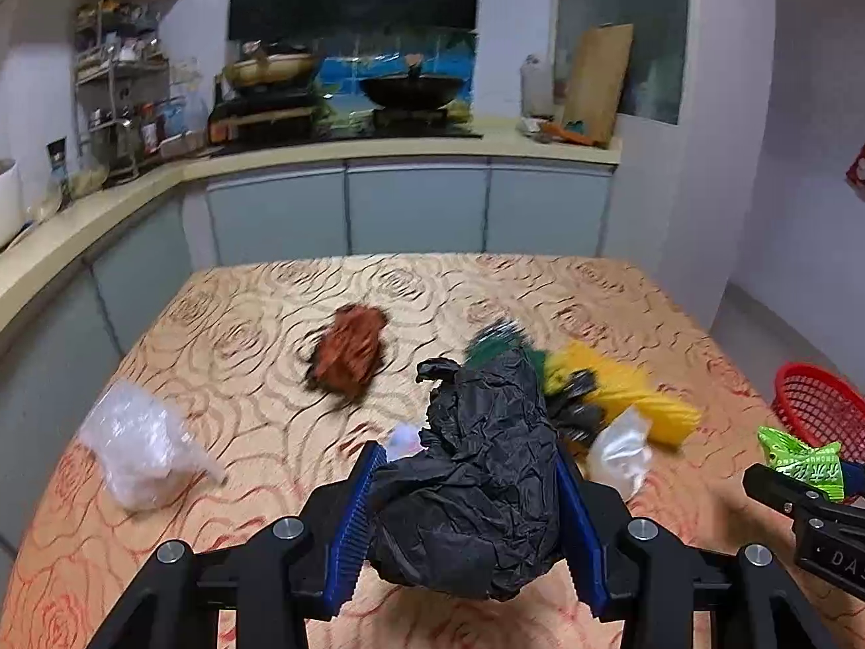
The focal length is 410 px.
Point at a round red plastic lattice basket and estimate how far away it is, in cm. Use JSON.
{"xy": [809, 412], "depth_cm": 40.9}
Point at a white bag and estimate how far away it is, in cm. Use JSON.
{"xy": [147, 454], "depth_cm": 18.2}
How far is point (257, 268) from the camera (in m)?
0.503
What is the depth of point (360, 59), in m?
1.147
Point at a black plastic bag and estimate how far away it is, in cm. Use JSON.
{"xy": [467, 511], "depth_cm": 9.1}
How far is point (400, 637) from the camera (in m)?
0.169
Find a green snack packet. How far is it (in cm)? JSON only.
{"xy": [787, 454], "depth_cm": 17.0}
